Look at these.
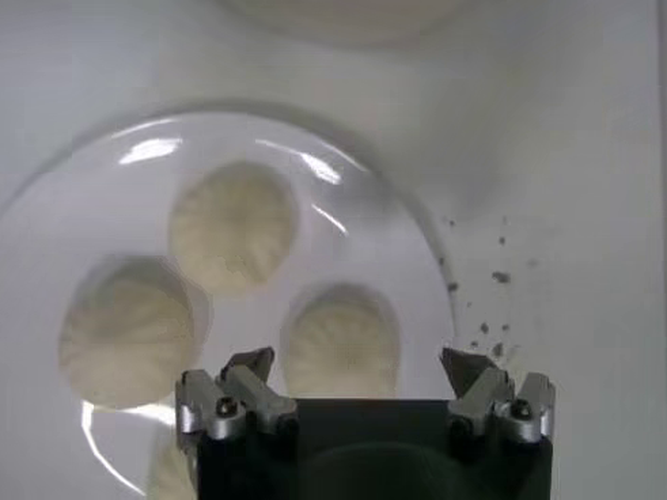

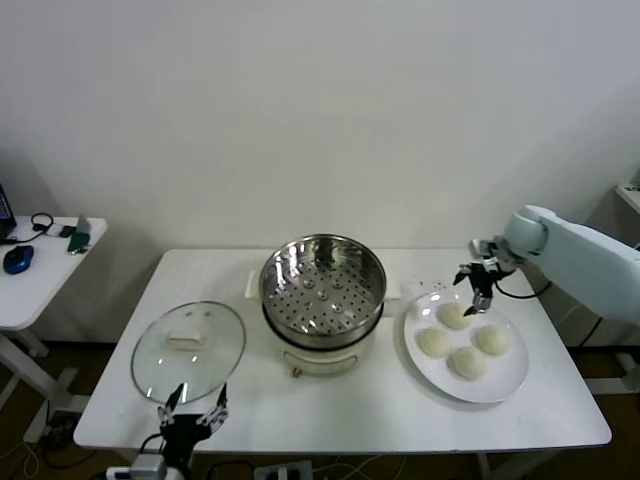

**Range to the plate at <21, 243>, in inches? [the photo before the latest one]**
11.0 in

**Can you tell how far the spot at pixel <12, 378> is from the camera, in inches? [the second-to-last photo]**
11.0 in

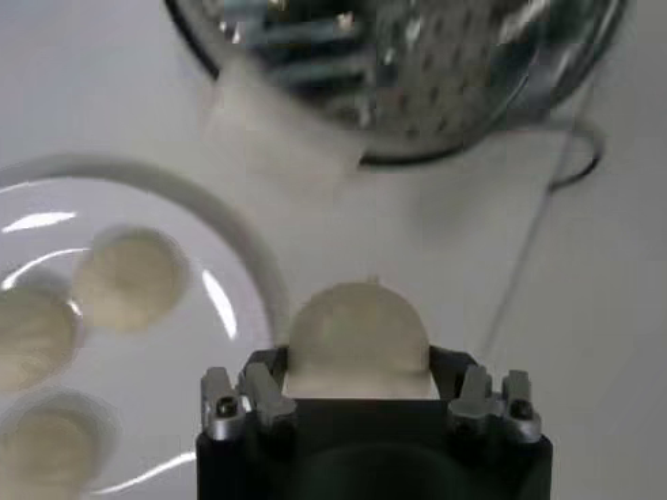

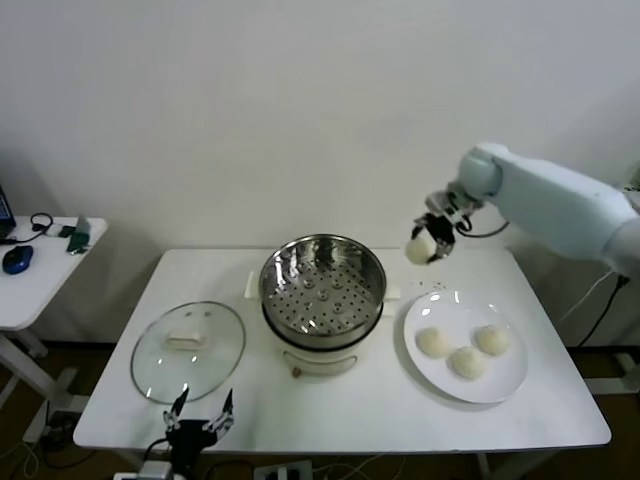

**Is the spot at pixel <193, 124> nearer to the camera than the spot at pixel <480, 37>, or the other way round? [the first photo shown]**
The spot at pixel <193, 124>

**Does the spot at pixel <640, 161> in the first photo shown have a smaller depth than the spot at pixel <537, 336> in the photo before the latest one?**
Yes

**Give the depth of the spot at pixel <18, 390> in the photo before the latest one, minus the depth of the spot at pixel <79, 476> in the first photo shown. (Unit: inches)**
2.4 in

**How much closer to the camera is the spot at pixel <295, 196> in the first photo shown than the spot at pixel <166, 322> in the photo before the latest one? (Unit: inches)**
3.4 in

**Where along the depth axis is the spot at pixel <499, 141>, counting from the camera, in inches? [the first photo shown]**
14.0 in

